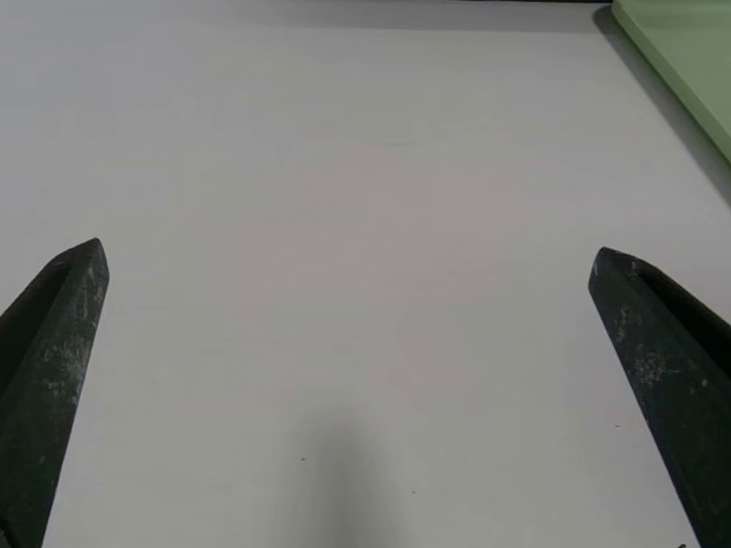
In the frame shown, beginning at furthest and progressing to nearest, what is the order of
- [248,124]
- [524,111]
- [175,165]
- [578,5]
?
[578,5]
[524,111]
[248,124]
[175,165]

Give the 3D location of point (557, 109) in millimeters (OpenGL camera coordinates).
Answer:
(99, 86, -354)

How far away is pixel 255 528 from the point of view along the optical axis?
178 millimetres

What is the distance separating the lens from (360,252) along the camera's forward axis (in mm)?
263

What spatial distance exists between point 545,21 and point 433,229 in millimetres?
229

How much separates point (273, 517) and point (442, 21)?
0.343 metres

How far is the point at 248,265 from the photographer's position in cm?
25.2

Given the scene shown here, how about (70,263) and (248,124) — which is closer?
(70,263)

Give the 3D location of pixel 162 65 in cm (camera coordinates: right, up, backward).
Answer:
(-11.5, 11.8, -36.2)

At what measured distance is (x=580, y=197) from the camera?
301mm

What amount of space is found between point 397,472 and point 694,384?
11.4 centimetres

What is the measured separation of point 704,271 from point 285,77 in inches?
8.84

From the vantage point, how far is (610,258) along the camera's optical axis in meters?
0.121

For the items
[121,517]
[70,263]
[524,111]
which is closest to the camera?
[70,263]

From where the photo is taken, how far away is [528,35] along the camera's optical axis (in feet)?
1.369

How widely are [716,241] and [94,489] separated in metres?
0.257

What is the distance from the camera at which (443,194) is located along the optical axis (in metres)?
0.295

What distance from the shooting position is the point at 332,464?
195 millimetres

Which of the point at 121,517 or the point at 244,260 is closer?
the point at 121,517

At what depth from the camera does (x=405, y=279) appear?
0.253 m

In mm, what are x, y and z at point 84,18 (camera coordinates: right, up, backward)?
(-178, 162, -399)

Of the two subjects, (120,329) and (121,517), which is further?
(120,329)

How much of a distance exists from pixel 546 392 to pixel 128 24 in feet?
1.092
